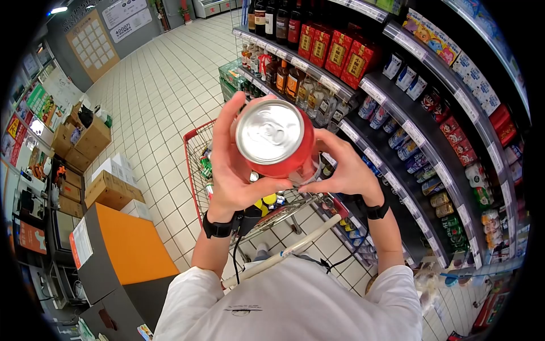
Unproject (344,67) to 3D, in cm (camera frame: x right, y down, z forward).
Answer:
(28.3, -38.6, 53.4)

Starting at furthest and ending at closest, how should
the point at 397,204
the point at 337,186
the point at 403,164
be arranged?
the point at 397,204
the point at 403,164
the point at 337,186

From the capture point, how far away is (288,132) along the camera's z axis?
0.455 ft

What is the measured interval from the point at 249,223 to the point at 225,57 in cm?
293.1

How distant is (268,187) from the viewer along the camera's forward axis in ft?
0.585

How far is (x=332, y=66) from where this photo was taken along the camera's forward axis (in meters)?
0.578

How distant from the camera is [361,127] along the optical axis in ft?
2.407

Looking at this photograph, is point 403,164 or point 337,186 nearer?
point 337,186

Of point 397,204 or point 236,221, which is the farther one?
point 397,204

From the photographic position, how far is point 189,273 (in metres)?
0.289

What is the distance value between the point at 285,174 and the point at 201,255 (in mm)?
256

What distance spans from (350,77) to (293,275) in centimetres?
67.5

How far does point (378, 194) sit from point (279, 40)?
81.1cm

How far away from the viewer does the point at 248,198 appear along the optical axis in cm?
19.3

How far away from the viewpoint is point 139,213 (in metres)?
1.258

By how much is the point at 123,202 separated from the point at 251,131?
165.2 cm

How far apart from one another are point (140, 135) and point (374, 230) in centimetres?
247.7

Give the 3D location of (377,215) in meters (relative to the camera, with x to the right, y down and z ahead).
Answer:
(0.203, 0.084, 0.277)

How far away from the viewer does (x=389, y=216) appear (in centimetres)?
31.3

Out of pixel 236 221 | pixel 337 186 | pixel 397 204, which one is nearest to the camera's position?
pixel 337 186

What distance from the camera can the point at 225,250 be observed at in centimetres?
33.7

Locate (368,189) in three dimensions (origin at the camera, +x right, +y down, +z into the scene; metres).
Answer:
(0.165, 0.032, 0.257)
